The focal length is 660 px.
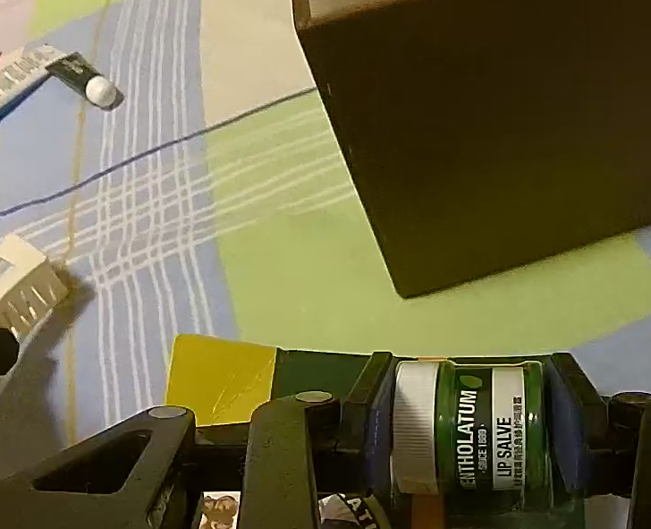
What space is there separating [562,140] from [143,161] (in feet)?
0.693

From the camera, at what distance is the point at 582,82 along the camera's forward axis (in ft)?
0.527

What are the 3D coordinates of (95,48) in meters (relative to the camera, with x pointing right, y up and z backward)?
(-0.153, 0.132, -0.397)

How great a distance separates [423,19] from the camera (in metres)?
0.142

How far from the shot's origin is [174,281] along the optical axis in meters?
0.268

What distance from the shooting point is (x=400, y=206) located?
0.191 m

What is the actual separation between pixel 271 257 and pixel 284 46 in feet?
0.449

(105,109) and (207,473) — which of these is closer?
(207,473)

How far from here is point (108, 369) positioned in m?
0.254

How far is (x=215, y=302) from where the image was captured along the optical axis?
25.7 centimetres

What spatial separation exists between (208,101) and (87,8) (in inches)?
7.19

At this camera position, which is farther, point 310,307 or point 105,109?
point 105,109

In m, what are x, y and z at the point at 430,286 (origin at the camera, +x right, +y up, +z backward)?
(0.036, -0.008, -0.228)

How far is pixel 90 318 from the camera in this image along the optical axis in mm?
271

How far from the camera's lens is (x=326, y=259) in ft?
0.831

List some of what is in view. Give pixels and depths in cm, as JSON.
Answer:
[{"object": "white cap", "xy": [414, 428], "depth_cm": 12.4}]

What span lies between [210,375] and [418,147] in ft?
0.261
